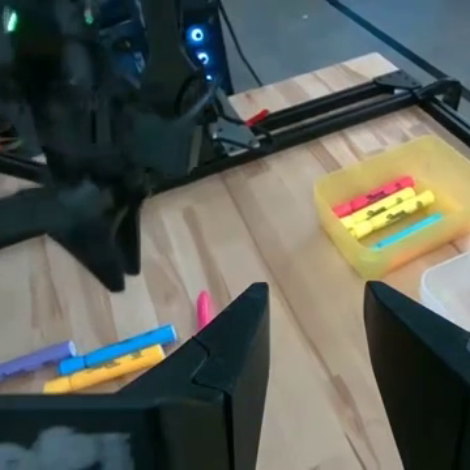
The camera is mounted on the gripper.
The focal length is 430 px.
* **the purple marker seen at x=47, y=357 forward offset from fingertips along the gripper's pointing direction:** 27 cm
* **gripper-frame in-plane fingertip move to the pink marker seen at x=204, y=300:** left by 10 cm; down by 18 cm
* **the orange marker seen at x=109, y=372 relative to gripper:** left by 19 cm; down by 23 cm; forward by 25 cm
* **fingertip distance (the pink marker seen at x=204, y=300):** 39 cm
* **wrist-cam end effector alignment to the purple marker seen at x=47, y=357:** left by 26 cm; down by 22 cm
